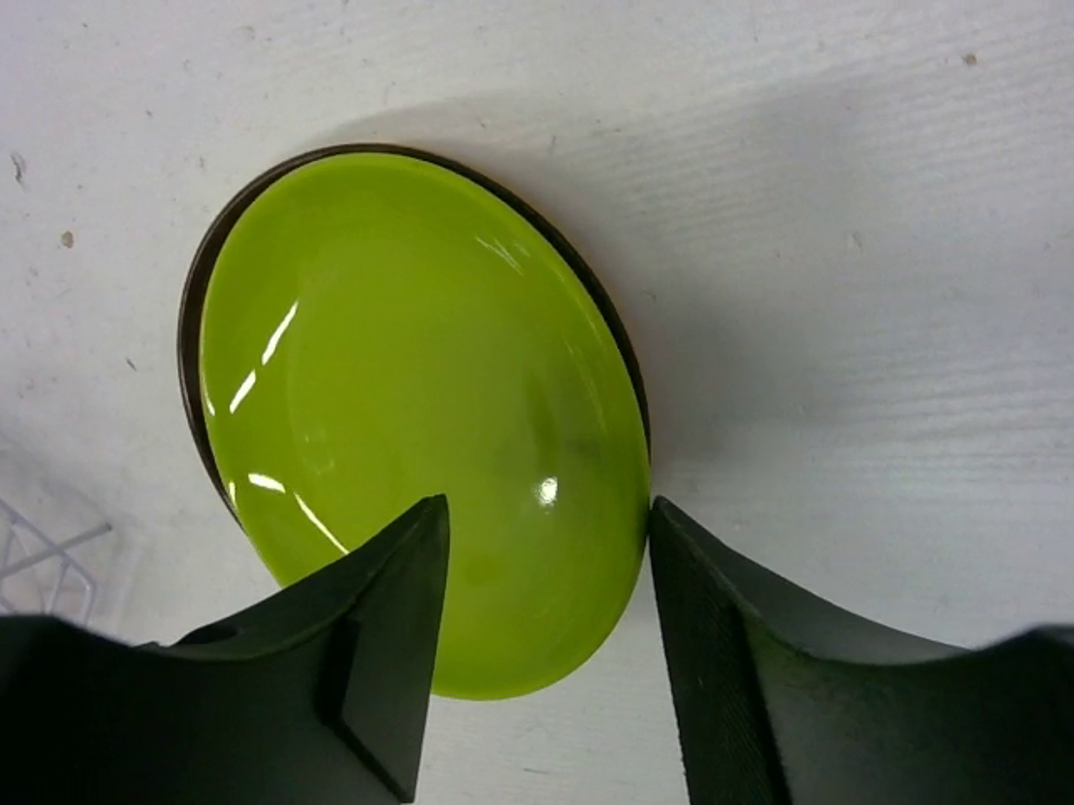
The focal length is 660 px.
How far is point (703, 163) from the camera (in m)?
0.15
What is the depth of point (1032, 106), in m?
0.13
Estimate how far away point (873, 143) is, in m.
0.14
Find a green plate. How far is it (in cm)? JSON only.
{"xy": [405, 344], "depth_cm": 18.3}
